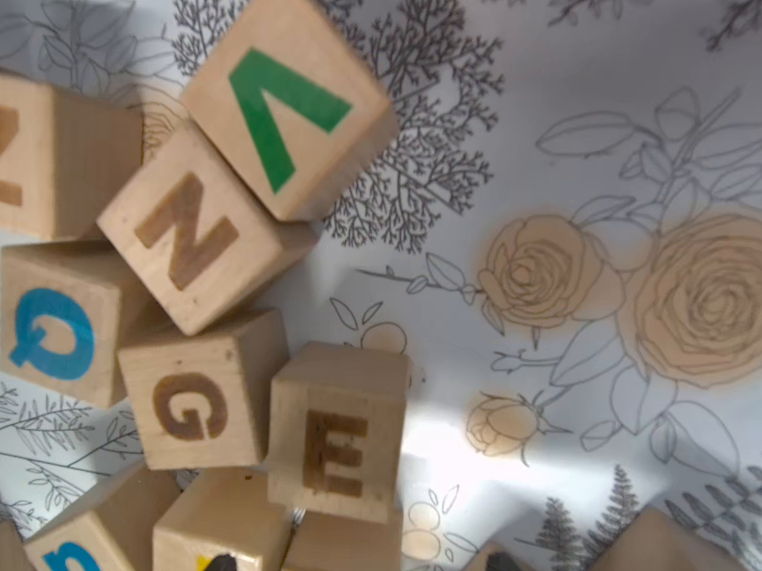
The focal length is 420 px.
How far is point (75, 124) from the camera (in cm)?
9.0
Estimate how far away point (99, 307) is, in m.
0.093
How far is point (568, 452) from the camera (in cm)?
11.4
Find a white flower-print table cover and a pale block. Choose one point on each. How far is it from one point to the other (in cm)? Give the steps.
White flower-print table cover: pixel (639, 237), depth ≈ 9.9 cm
Pale block: pixel (339, 401), depth ≈ 9.0 cm
Gap across the image ≈ 7.8 cm
Depth gap = 9.9 − 9.0 = 0.9 cm
Total distance = √(gap across the image² + depth gap²) = √(7.8² + 0.9²) = 7.9 cm
